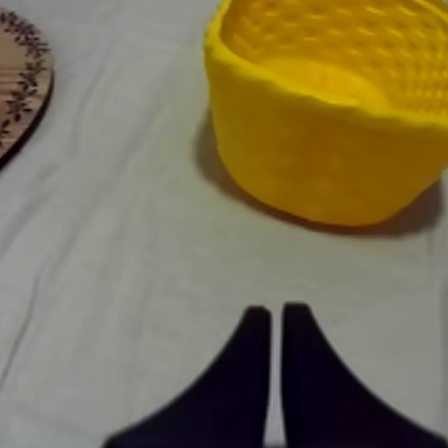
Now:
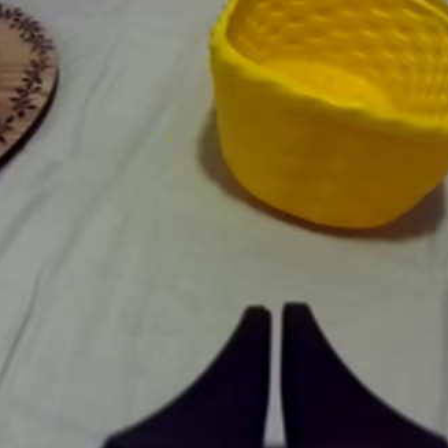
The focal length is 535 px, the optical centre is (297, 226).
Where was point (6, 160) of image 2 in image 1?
[3, 164]
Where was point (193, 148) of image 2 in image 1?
[190, 148]
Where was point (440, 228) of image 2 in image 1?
[439, 224]
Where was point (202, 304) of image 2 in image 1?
[200, 305]
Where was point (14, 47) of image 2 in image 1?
[9, 50]
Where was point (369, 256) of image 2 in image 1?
[367, 254]
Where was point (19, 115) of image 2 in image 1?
[16, 119]
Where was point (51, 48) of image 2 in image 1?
[46, 51]
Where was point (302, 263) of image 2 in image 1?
[300, 262]
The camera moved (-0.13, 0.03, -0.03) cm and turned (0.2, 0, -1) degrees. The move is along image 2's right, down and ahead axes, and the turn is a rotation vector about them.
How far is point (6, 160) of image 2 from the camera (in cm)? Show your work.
Same point in image 1: (3, 164)
Lens distortion: too large to triangulate
Depth by eye ~ 32.0 cm
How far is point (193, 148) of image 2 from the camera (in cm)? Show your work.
Same point in image 1: (190, 148)
Lens distortion: small
Without the rotation = (190, 148) rotated by (-0.2, 0, 1) degrees = (191, 148)
Shift in x = 191 - 193 = -2 px, too small to triangulate
Depth by eye ~ 37.0 cm
